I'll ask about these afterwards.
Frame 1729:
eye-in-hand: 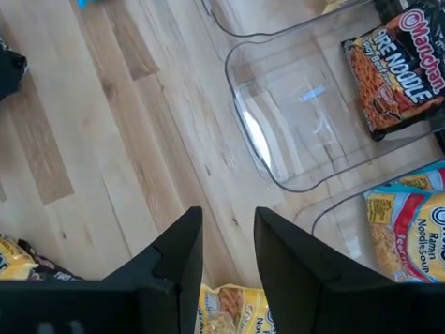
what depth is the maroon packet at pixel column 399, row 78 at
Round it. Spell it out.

Thirty-six centimetres

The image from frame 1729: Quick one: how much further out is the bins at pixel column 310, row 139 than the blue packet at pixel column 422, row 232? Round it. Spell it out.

Eight centimetres

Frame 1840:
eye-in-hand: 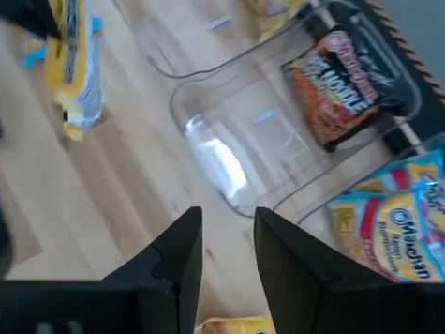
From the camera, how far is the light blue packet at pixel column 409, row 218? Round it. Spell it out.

Thirty-four centimetres

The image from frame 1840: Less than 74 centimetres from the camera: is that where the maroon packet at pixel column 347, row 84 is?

Yes

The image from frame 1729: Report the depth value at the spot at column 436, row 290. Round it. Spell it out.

Four centimetres

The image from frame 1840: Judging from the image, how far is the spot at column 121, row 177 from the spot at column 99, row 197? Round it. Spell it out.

Four centimetres

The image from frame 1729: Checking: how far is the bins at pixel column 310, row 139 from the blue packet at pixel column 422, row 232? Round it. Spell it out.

Seventeen centimetres

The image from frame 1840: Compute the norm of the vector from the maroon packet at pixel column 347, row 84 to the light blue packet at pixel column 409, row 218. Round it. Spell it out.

Seventeen centimetres

